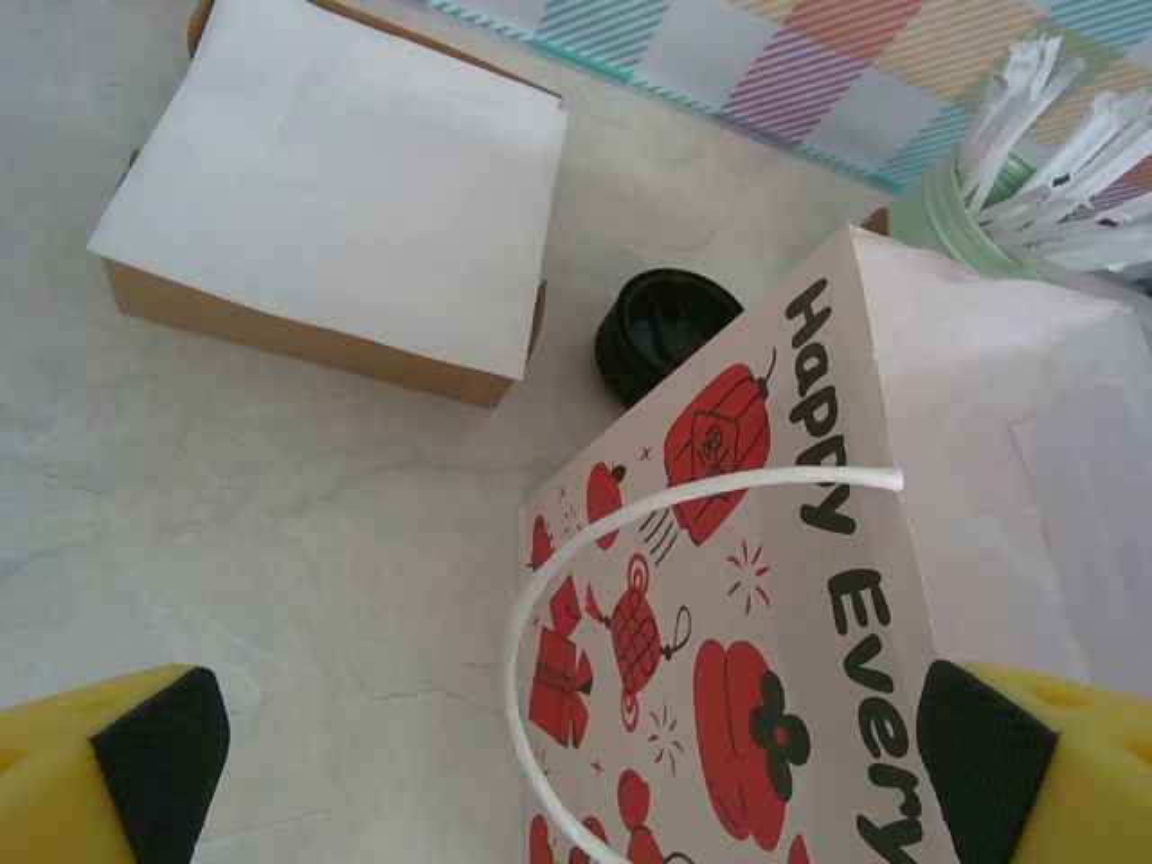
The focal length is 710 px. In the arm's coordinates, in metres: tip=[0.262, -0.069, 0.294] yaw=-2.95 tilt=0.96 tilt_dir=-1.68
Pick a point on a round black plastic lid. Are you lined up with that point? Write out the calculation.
Round black plastic lid: pixel (665, 328)
Spot straight below the gripper: (334, 752)
Error right in the picture ≈ 0.163 m
Error up in the picture ≈ 0.240 m
Picture right, in the arm's axes = (cos(yaw), sin(yaw)) = (cos(-2.95), sin(-2.95)) = (-0.982, -0.190)
Picture up, in the arm's axes = (-sin(yaw), cos(yaw)) = (0.190, -0.982)
Move = error right * picture right + error up * picture up = 0.163 * (-0.982, -0.190) + 0.240 * (0.190, -0.982) = (-0.114, -0.267) m
Target = tip + move = (0.262, -0.069) + (-0.114, -0.267) = (0.148, -0.336) m
Distance to move = sqrt((-0.114)^2 + (-0.267)^2) = 0.290 m
Lined up (within 0.02 m)? 0.290 >= 0.02, so no
